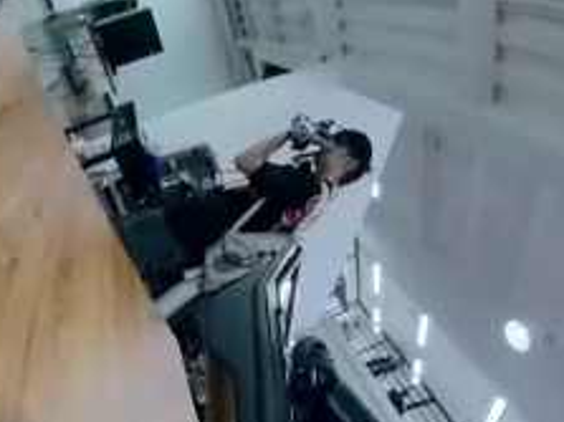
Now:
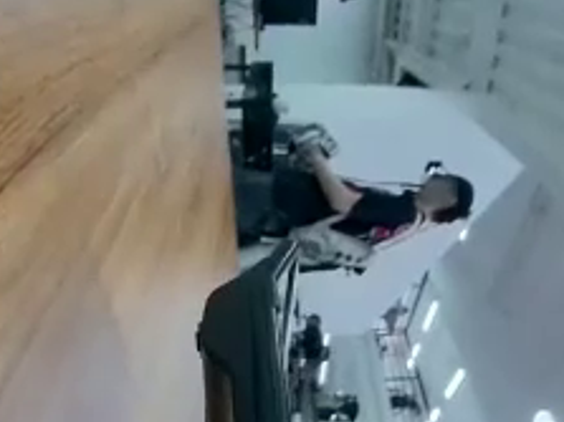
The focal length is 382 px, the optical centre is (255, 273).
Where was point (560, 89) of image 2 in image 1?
[407, 30]
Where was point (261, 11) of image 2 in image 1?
[107, 55]
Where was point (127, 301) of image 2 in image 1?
[0, 403]
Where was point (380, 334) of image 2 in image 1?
[337, 313]
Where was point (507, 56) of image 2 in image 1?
[350, 16]
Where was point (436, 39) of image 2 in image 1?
[281, 23]
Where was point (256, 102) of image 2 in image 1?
[129, 145]
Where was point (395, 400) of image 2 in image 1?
[375, 368]
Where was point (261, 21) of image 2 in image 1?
[111, 65]
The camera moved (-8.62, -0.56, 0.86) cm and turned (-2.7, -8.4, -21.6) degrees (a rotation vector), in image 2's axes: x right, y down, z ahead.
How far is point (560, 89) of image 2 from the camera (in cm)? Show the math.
Match in image 1: (407, 30)
Lens distortion: too large to triangulate
Depth ≈ 217.9 cm
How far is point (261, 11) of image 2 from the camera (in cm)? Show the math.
Match in image 1: (107, 55)
Lens distortion: too large to triangulate
Depth ≈ 274.6 cm
